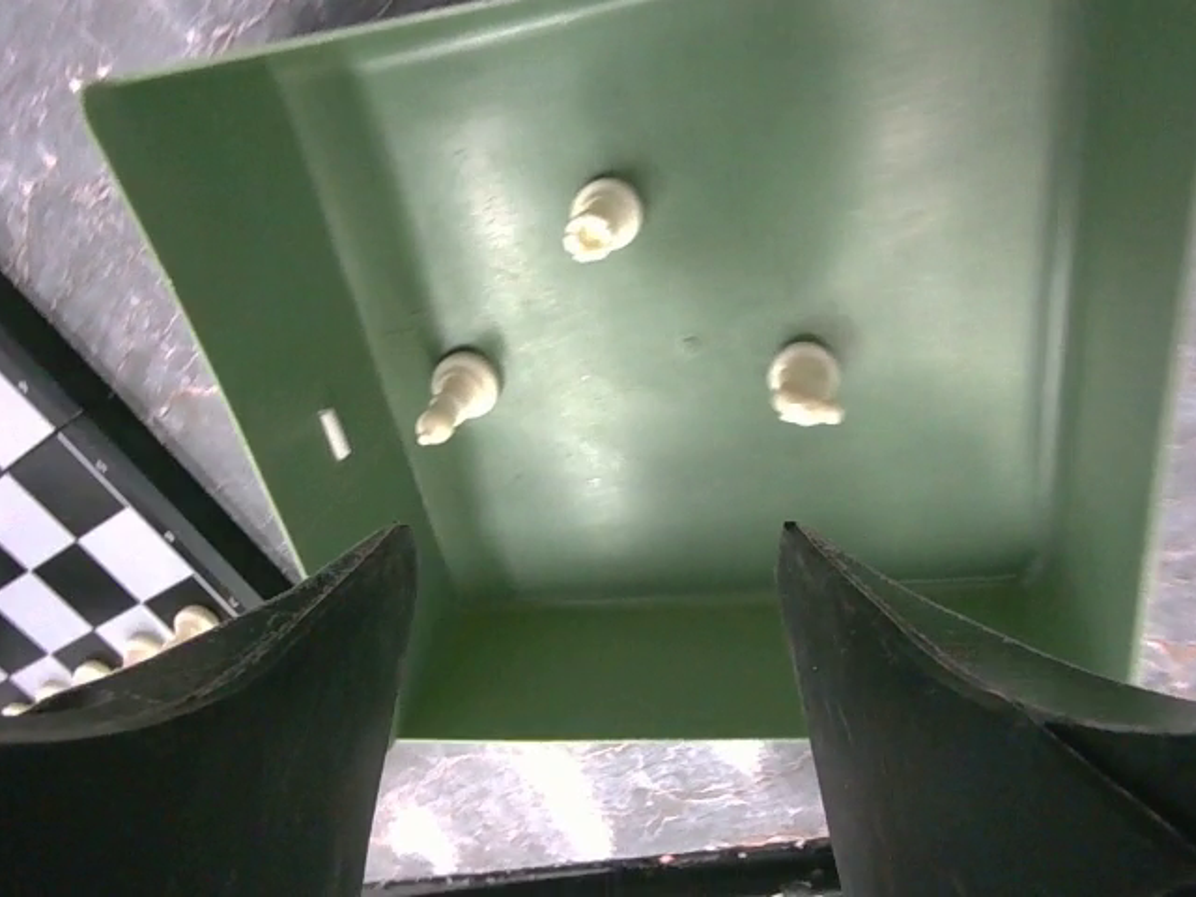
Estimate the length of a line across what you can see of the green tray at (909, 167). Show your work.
Physical span ≈ 19.5 cm
Edges: (213, 369), (1170, 369)
Span in pixels = 1170 - 213 = 957 px
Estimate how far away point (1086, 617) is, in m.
0.21
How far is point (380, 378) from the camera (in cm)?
24.5
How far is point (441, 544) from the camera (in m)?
0.27
